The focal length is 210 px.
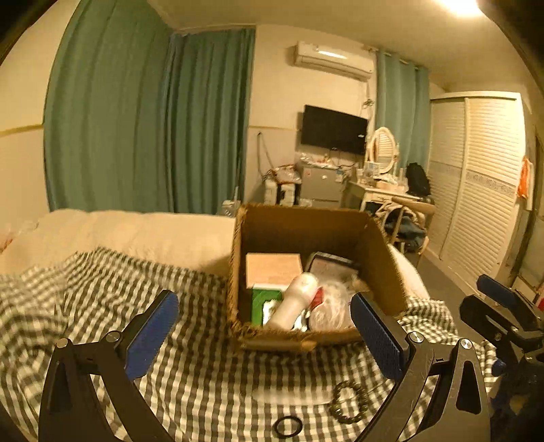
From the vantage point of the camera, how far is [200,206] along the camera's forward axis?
2252mm

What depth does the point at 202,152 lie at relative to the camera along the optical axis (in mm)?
2028

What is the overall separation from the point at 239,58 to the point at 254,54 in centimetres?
15.5

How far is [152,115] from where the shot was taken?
1.55 meters

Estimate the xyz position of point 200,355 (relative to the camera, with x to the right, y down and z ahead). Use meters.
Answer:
(-0.100, 0.194, 0.279)

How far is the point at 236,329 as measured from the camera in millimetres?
215

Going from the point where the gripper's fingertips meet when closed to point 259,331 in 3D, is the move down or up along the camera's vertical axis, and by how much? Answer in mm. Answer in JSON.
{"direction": "down", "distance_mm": 76}

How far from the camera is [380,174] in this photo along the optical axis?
6.235 feet

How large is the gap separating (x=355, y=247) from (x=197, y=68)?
2.31 m

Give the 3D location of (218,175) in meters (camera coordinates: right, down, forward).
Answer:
(-0.474, -0.602, 2.113)

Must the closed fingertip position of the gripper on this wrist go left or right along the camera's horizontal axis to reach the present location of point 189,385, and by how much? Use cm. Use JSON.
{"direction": "left", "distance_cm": 10.9}

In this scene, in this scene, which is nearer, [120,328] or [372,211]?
[120,328]

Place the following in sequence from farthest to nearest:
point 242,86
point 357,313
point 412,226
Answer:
1. point 242,86
2. point 412,226
3. point 357,313

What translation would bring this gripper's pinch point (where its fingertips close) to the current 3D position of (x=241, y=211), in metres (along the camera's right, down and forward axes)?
(-0.037, -0.069, 0.215)

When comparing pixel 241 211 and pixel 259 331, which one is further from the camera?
pixel 241 211

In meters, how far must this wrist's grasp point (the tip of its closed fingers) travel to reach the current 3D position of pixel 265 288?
0.20

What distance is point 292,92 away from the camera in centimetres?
174.6

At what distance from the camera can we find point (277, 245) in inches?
16.35

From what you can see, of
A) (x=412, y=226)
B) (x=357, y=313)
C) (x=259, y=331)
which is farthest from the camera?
(x=412, y=226)

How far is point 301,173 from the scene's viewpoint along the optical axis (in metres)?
1.75

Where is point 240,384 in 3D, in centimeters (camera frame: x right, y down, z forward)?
(-3.5, 22.7, 25.2)

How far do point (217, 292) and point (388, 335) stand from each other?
13.48 inches

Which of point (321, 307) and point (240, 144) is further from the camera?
point (240, 144)

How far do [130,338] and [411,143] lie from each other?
2.71 meters

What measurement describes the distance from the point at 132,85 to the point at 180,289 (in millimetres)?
1682

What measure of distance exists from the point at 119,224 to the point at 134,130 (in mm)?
1263

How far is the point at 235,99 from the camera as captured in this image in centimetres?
180.1
